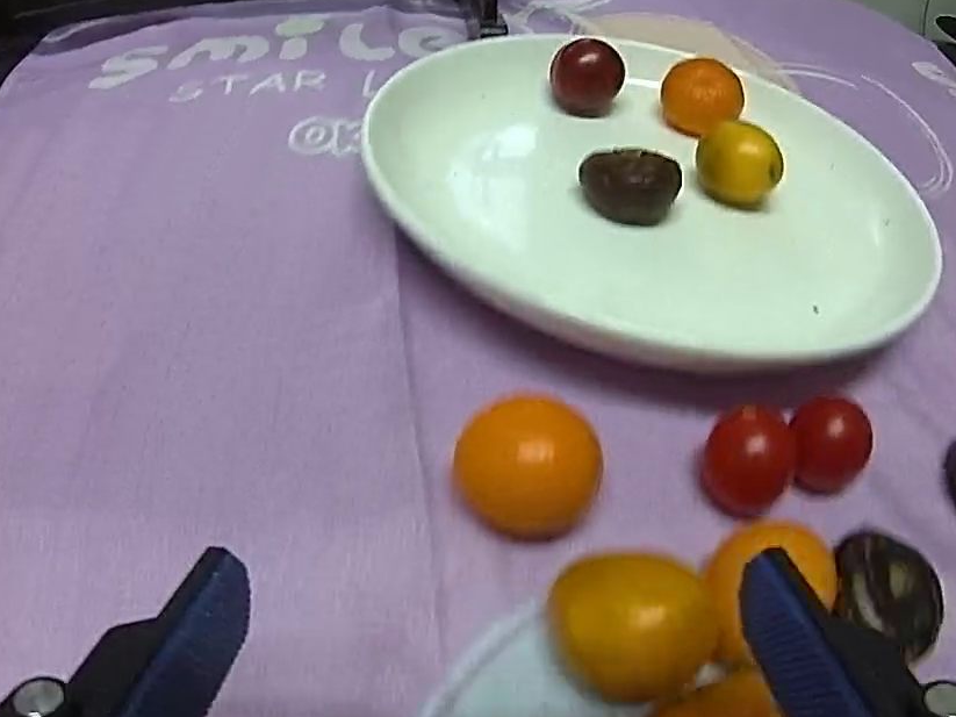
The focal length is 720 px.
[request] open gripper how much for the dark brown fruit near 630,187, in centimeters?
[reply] Best guess: 4.1 centimeters.
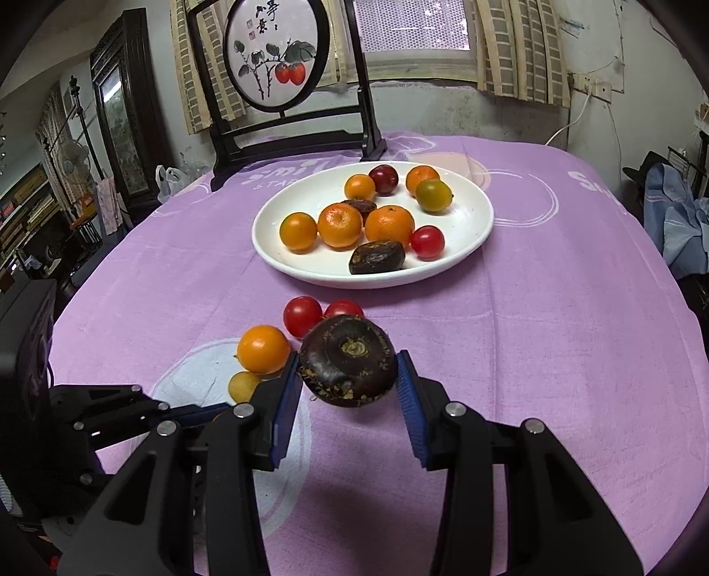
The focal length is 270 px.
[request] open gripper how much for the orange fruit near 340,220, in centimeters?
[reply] Best guess: 4.3 centimeters.
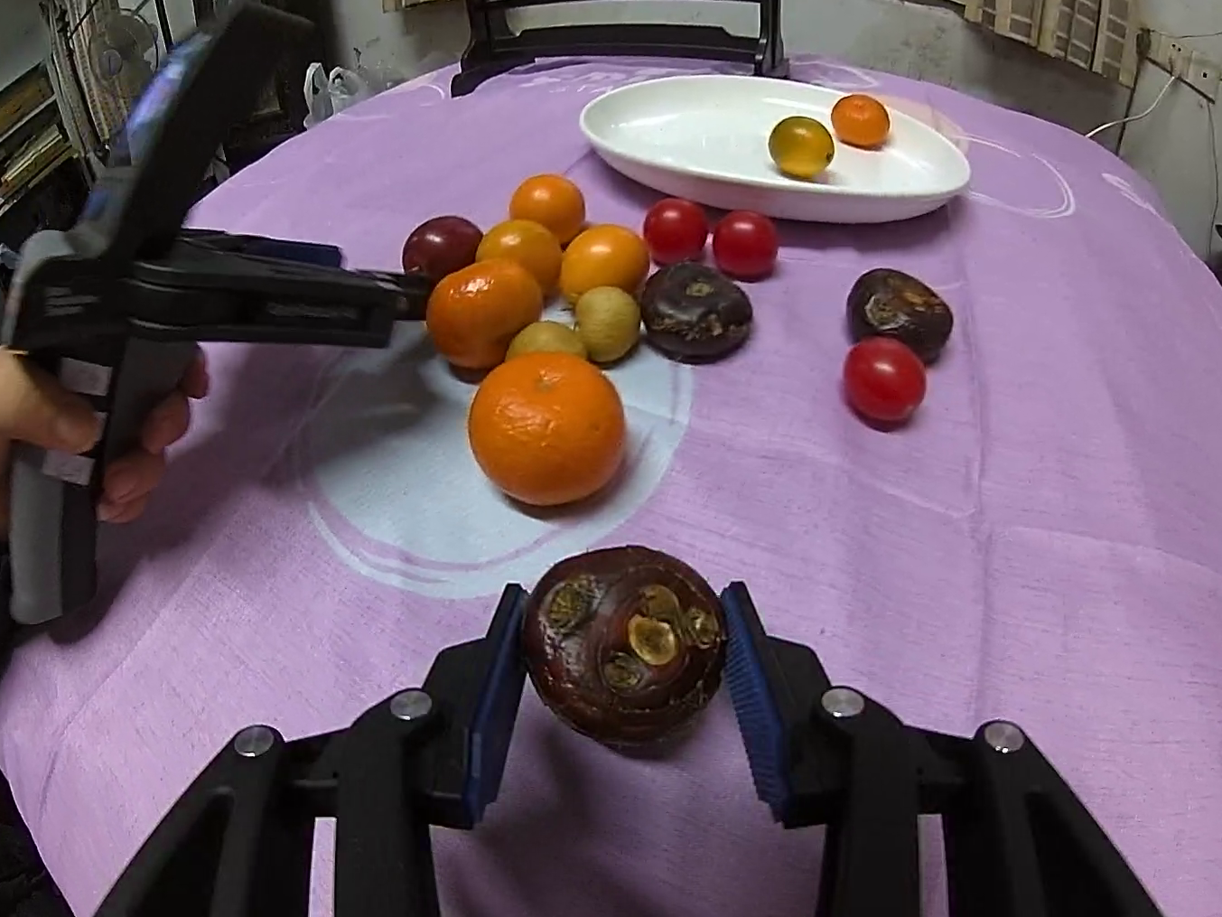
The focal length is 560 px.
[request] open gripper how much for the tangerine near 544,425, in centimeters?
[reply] Best guess: 4.3 centimeters.
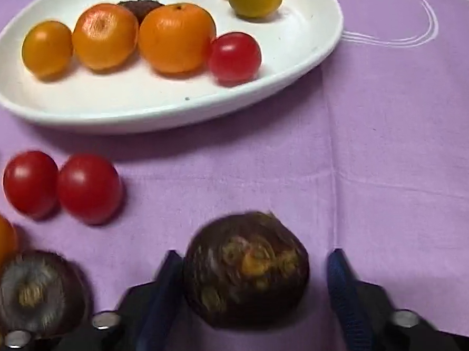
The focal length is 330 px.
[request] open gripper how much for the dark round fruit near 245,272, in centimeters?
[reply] Best guess: 4.3 centimeters.
